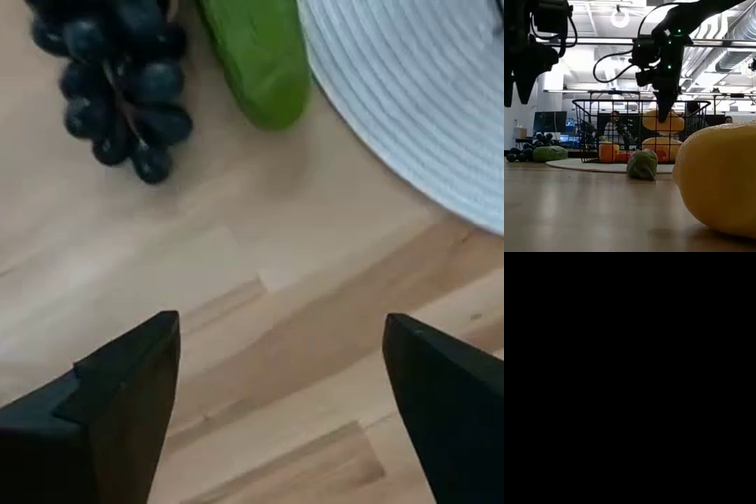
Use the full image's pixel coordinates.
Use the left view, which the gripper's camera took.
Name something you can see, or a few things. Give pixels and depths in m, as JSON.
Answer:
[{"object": "green cucumber", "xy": [258, 56], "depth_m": 0.168}]

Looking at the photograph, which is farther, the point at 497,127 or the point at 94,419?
the point at 497,127

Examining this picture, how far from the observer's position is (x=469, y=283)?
0.743 feet

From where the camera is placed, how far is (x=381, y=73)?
19.9 centimetres

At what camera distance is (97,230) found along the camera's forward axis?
8.42 inches

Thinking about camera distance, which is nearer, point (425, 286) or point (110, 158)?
point (110, 158)

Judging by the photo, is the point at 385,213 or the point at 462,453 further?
the point at 385,213

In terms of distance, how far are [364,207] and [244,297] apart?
0.237 feet

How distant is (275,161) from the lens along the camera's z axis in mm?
209

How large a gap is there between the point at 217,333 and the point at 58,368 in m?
0.09

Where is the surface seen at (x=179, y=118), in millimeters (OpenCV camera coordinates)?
(-30, -56, 191)

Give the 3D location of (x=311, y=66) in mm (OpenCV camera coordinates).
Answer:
(26, -81, 198)

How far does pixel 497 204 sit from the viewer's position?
21.6 centimetres

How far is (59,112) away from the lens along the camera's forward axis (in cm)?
20.0

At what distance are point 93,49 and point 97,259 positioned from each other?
9.6 cm

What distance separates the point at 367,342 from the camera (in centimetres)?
23.3

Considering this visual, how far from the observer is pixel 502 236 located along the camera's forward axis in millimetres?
221

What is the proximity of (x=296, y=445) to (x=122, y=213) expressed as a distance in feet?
0.51
